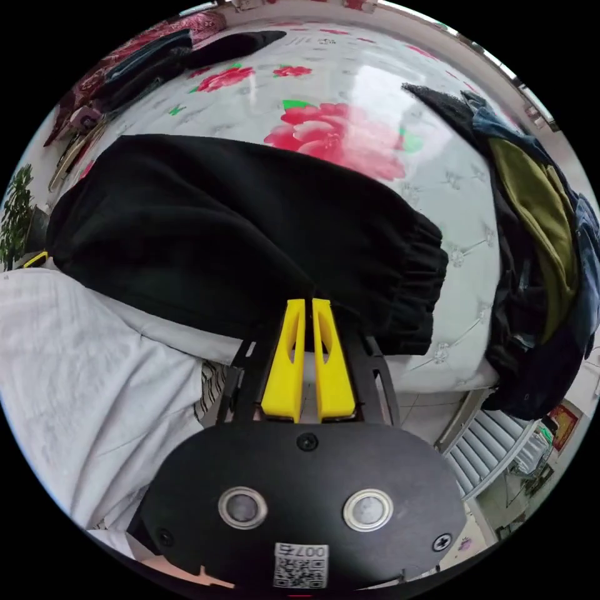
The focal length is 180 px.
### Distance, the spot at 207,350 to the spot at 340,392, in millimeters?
224 millimeters

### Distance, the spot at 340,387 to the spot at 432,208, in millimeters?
277 millimeters

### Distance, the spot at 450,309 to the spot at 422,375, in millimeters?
107 millimeters

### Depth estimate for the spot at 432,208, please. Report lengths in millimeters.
188 millimeters

